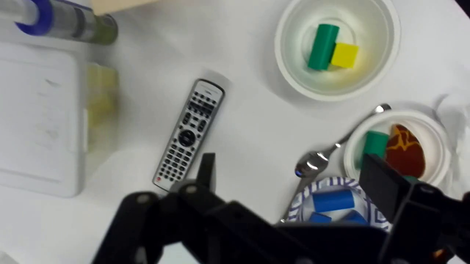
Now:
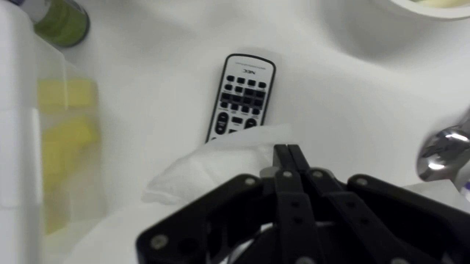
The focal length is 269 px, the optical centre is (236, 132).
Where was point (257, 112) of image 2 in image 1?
[207, 117]
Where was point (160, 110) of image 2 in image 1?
[154, 98]
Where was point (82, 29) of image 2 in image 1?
[113, 37]
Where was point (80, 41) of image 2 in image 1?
[111, 43]
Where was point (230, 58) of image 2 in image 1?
[198, 81]
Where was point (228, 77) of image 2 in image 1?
[195, 93]
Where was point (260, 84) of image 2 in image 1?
[212, 101]
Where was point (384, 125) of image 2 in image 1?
[283, 141]
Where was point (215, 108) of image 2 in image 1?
[184, 108]
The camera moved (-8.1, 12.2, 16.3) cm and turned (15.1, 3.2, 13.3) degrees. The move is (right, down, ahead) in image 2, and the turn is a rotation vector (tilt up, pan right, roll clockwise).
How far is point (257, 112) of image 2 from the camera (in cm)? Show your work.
Match in image 1: (207, 117)
Lens distortion: small
Without the rotation = (207, 117) rotated by (-15.1, -3.2, -13.3) degrees = (197, 197)
Parallax in y = 197 − 112 = 85 px
Pixels from centre = 197 − 132 = 65 px
Depth = (focal length × move down − pixels from centre × move ahead) ÷ parallax = (269 × 12.2 − 65 × 16.3) ÷ 85 = (3281.8 − 1059.5) ÷ 85 = 2222.3 ÷ 85 = 26.1 cm
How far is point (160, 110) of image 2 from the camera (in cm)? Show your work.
Match in image 1: (154, 98)
Lens distortion: small
Without the rotation = (154, 98) rotated by (-15.1, -3.2, -13.3) degrees = (139, 191)
Parallax in y = 191 − 110 = 81 px
Pixels from centre = 191 − 132 = 59 px
Depth = (focal length × move down − pixels from centre × move ahead) ÷ parallax = (269 × 12.2 − 59 × 16.3) ÷ 81 = (3281.8 − 961.7) ÷ 81 = 2320.1 ÷ 81 = 28.6 cm
